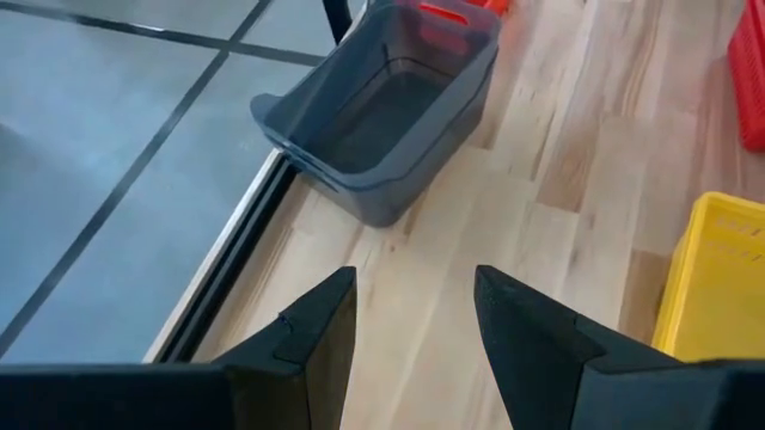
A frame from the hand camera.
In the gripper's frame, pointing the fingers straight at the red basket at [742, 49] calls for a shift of 313 millimeters to the right and 81 millimeters up.
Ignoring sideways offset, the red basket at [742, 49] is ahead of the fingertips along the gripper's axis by 285 millimeters.
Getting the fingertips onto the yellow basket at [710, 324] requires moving 225 millimeters to the right, 111 millimeters down and 138 millimeters forward.
